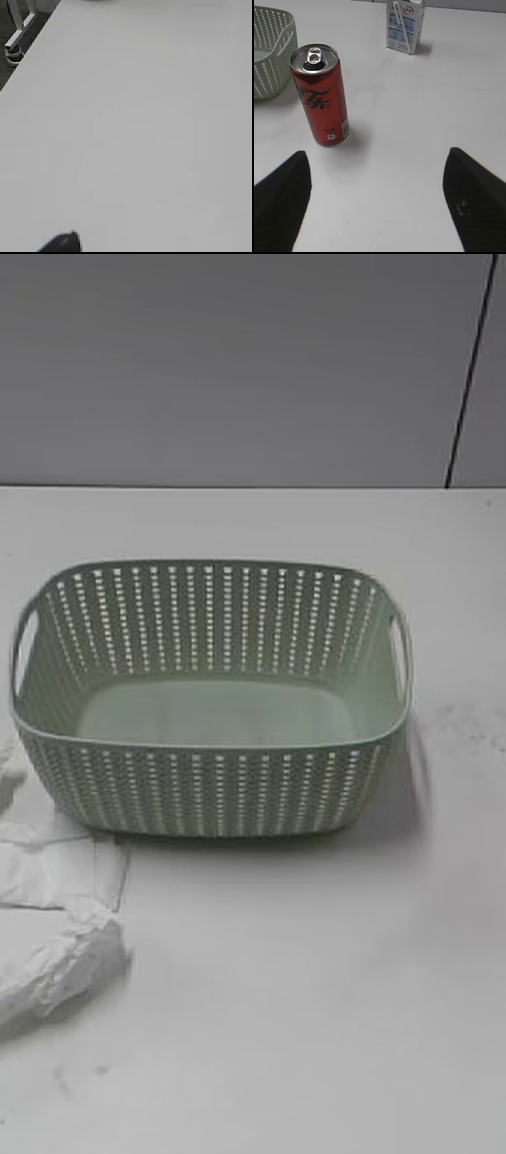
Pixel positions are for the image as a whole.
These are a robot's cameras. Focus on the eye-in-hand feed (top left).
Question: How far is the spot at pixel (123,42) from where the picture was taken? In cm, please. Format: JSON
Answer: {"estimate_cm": 60.3}

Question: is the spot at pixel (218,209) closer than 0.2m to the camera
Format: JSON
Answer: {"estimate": false}

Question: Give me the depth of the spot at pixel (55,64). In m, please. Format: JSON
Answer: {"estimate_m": 0.579}

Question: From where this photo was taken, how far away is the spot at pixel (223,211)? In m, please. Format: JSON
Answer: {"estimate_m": 0.414}

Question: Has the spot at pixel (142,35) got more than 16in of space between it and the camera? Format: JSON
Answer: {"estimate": true}

